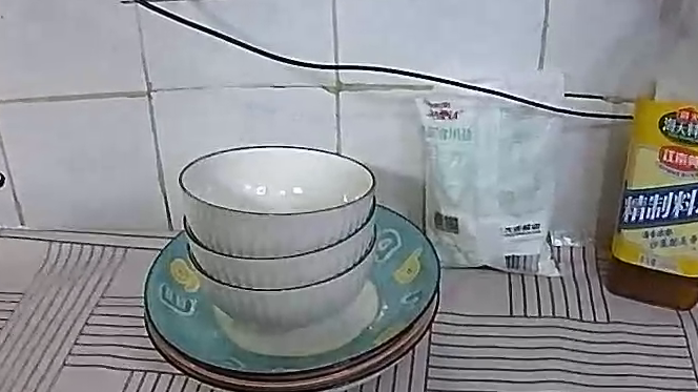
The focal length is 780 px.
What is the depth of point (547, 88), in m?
0.538
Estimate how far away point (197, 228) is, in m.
0.442
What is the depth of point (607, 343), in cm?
52.2
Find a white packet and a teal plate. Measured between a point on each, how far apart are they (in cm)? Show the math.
White packet: pixel (492, 181), depth ≈ 54.3 cm
Teal plate: pixel (182, 313), depth ≈ 49.5 cm
Gap in the image plane ≈ 22.6 cm
Depth gap = 54.3 - 49.5 = 4.8 cm
Total distance = √(gap in the image plane² + depth gap²) = √(22.6² + 4.8²) = 23.1 cm
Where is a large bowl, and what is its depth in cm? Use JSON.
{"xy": [275, 219], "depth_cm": 42.6}
